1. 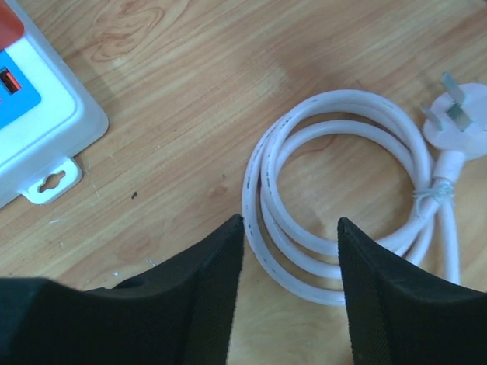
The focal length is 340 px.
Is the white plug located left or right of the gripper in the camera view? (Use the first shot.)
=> right
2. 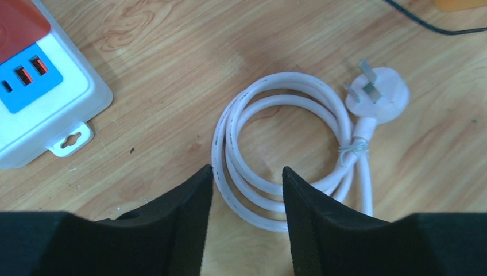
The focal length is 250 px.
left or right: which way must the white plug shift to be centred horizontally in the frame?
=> left
